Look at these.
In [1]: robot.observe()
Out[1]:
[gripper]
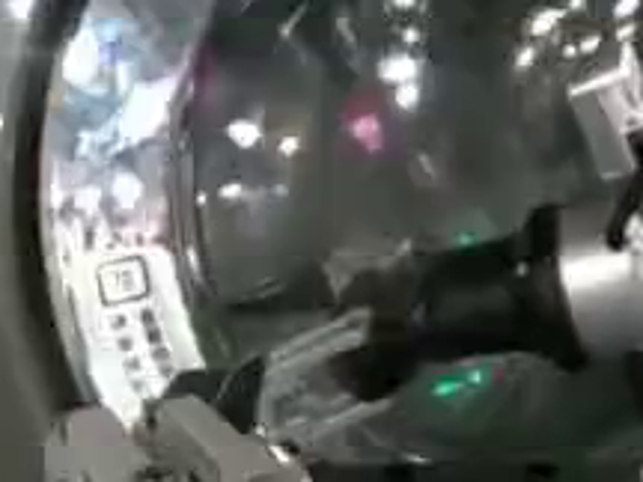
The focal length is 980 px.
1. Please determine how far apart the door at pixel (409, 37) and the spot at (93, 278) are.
About 227mm
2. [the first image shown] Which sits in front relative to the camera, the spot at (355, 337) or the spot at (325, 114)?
The spot at (355, 337)
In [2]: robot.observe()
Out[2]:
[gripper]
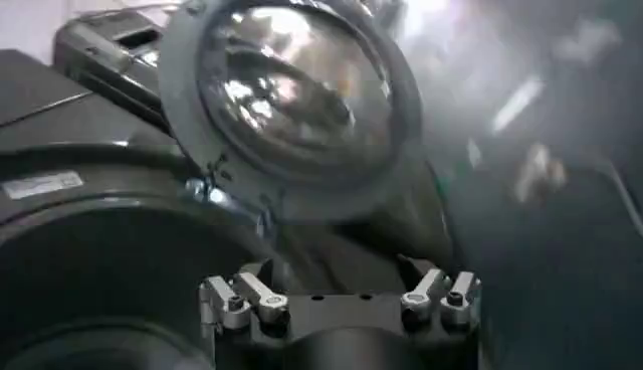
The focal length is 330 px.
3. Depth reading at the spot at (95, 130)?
About 490mm
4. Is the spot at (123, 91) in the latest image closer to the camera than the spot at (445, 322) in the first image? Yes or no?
No
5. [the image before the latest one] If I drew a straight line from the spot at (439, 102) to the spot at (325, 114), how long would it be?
About 70mm
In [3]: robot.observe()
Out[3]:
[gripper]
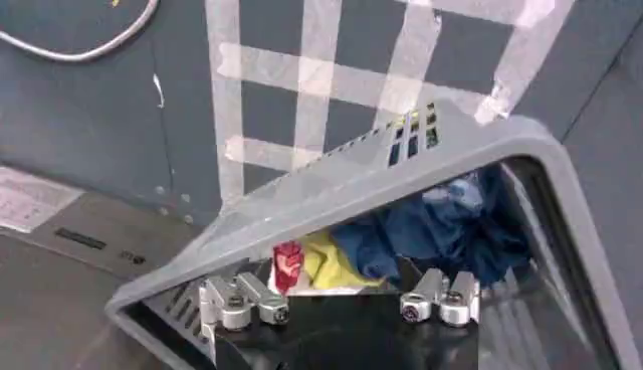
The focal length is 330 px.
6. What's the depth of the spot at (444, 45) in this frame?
About 270mm
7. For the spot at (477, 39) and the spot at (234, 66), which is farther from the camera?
The spot at (234, 66)
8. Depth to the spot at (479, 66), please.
About 273mm
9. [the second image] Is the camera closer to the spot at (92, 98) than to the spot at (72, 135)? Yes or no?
No
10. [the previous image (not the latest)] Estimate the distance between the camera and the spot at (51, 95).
About 498mm
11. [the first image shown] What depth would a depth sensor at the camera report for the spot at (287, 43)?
About 561mm
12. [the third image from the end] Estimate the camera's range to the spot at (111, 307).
About 532mm
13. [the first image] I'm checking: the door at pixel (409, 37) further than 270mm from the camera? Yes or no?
Yes
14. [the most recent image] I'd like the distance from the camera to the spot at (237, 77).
About 312mm
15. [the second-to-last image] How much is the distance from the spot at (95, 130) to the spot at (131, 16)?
About 396mm
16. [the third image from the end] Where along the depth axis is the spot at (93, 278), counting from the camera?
About 531mm
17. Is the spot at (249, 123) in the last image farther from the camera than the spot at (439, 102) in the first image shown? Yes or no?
No
